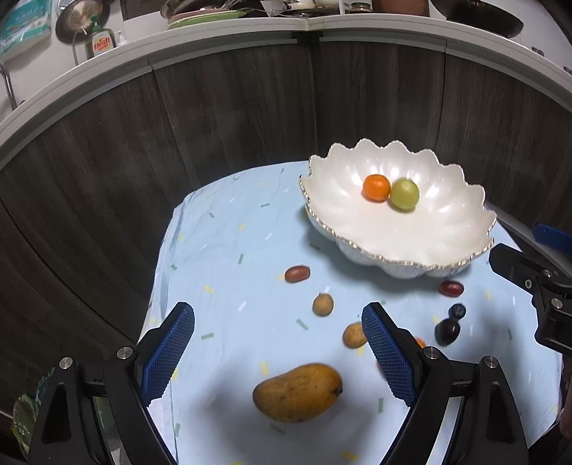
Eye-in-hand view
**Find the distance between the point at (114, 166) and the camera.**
Its depth is about 35.6 cm.

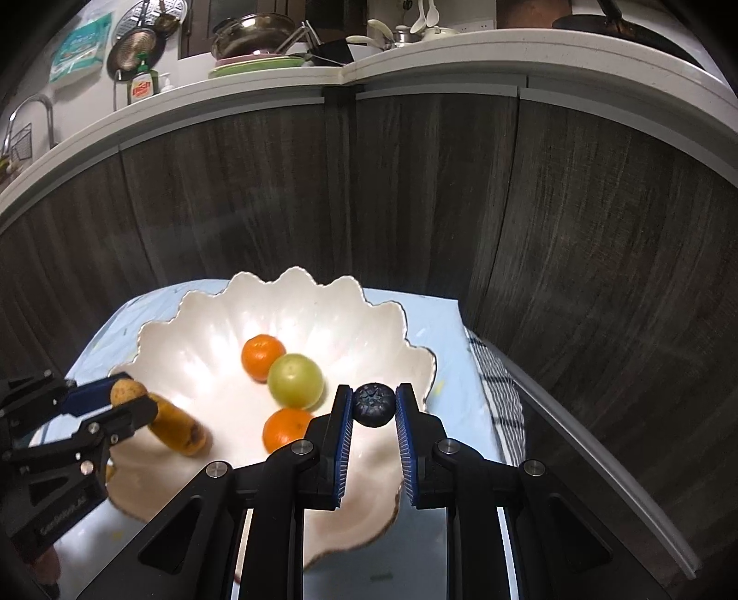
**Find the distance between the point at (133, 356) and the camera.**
Its depth is about 27.4 cm.

